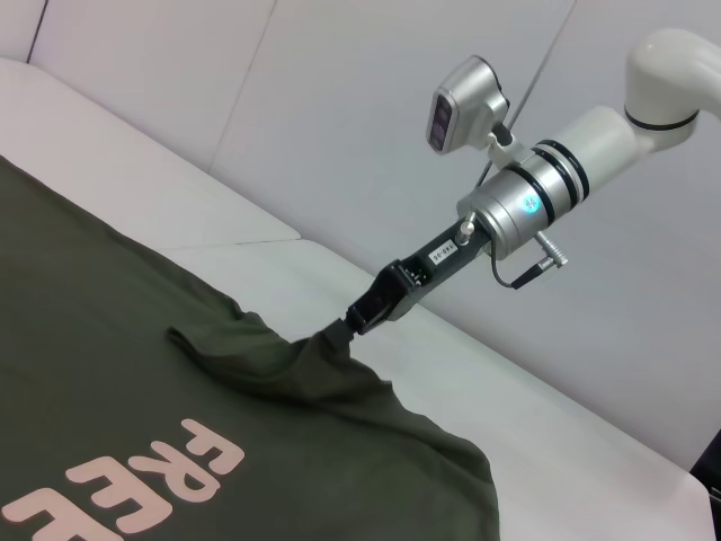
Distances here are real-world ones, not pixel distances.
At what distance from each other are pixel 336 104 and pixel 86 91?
44.7 cm

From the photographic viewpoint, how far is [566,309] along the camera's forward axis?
85.4 cm

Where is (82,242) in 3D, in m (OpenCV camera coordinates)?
(-0.240, -0.029, 0.614)

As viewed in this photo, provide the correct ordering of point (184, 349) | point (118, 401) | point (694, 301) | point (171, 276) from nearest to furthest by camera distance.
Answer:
1. point (118, 401)
2. point (184, 349)
3. point (171, 276)
4. point (694, 301)

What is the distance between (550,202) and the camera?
0.52 m

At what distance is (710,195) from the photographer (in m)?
0.78

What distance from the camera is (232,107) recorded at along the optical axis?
101.3 centimetres

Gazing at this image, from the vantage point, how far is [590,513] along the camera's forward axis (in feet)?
1.94

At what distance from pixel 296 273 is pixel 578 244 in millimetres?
344

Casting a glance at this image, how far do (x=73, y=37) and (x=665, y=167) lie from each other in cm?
90.4

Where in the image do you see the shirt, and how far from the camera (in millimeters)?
[114,371], 458 millimeters

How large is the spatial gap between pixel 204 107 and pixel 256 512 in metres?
0.76

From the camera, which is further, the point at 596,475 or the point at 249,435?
the point at 596,475

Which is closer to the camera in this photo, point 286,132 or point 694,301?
point 694,301

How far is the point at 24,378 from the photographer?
1.346ft

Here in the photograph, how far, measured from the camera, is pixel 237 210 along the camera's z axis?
936 mm

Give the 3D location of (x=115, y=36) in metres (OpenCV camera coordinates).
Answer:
(-0.370, -0.372, 1.081)

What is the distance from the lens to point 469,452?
551mm
